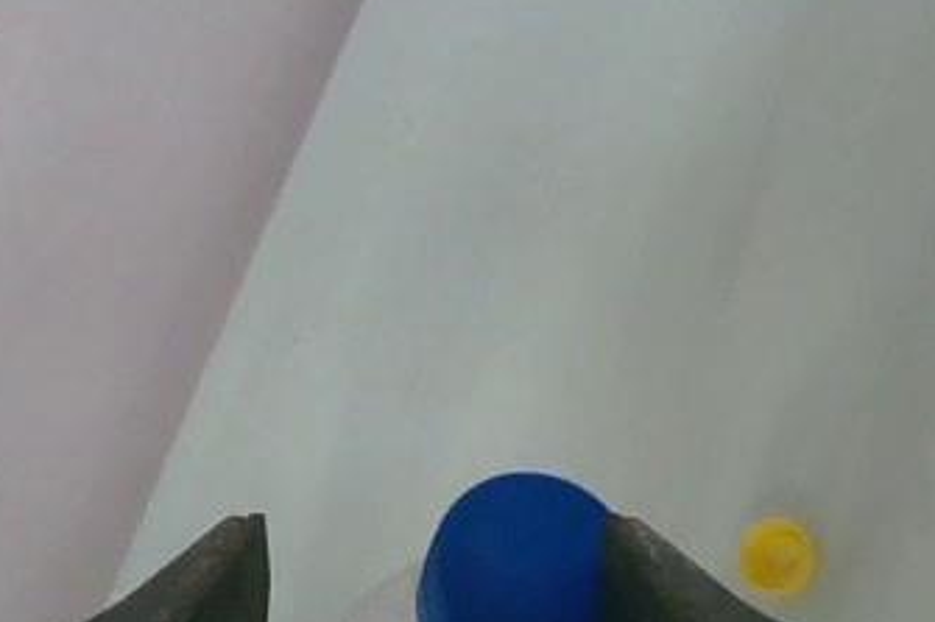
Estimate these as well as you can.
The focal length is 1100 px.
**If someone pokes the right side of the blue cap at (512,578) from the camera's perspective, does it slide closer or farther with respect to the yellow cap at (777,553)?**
Farther

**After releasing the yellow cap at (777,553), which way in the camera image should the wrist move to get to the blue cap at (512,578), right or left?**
Left

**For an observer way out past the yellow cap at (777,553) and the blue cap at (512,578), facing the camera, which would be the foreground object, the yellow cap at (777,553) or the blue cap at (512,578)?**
The yellow cap

